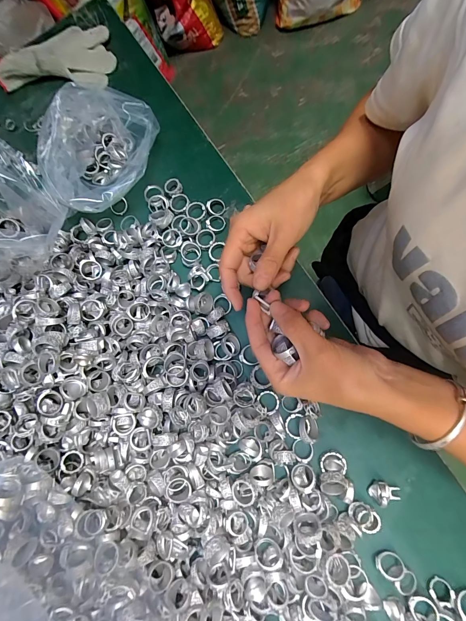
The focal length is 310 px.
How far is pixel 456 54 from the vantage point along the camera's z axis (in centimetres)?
19.8

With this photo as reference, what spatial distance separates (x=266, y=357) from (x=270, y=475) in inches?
6.11

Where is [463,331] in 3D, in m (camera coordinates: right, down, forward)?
(0.160, 0.015, 0.219)

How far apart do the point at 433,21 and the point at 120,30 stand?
0.513 meters

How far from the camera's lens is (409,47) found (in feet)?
0.772

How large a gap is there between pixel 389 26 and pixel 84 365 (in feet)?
5.885

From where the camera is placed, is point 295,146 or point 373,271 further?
point 295,146

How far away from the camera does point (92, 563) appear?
11.03 inches

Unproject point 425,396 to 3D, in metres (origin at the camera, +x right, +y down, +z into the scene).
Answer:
(0.145, 0.065, 0.235)

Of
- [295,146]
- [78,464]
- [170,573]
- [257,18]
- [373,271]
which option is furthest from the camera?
[257,18]

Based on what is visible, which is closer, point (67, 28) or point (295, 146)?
point (67, 28)

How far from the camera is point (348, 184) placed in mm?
320

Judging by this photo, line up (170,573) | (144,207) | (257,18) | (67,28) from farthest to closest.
(257,18), (67,28), (144,207), (170,573)

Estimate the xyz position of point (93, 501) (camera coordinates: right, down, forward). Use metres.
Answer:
(-0.146, 0.199, 0.317)

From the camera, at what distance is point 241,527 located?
0.317 metres

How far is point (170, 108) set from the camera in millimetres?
452

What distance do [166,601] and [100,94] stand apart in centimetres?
55.2

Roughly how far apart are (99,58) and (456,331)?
1.978 ft

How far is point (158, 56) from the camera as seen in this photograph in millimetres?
1391

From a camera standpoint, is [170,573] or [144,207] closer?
[170,573]

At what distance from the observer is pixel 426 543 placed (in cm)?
31.2

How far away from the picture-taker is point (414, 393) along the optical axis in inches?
9.13

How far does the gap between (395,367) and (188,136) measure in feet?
1.325
